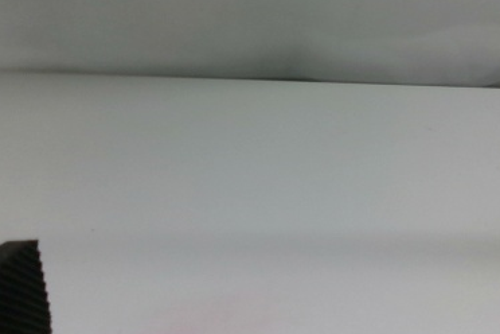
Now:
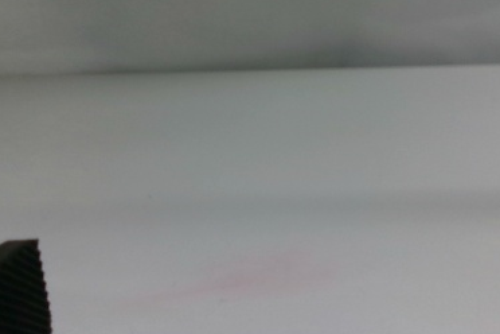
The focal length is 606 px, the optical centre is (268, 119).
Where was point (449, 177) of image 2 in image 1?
[381, 217]
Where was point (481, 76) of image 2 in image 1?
[420, 98]
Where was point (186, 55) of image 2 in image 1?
[130, 58]
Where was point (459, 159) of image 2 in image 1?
[391, 197]
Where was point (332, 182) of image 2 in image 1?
[272, 219]
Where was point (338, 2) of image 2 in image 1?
[286, 17]
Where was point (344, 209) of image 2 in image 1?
[282, 252]
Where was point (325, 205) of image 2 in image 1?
[264, 246]
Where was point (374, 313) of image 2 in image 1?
out of view
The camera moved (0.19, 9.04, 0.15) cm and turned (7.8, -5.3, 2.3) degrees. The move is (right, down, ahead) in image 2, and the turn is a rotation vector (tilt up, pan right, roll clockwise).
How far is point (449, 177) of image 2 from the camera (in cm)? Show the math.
In image 1: (381, 217)
Lens distortion: small
With the camera's turn undone = (381, 217) rotated by (-7.8, 5.3, -2.3) degrees = (451, 301)
Disparity in y = 301 - 177 = 124 px
Pixels from centre = 301 - 119 = 182 px
Depth = (focal length * move down - pixels from centre * move ahead) / disparity = (606 * 9.04 - 182 * 0.15) / 124 = (5478.24 - 27.3) / 124 = 5450.94 / 124 = 44.0 cm
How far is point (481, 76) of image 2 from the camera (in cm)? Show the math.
In image 1: (420, 98)
Lens distortion: small
With the camera's turn undone = (420, 98) rotated by (-7.8, 5.3, -2.3) degrees = (483, 174)
Disparity in y = 174 - 76 = 98 px
Pixels from centre = 174 - 119 = 55 px
Depth = (focal length * move down - pixels from centre * move ahead) / disparity = (606 * 9.04 - 55 * 0.15) / 98 = (5478.24 - 8.25) / 98 = 5469.99 / 98 = 55.8 cm
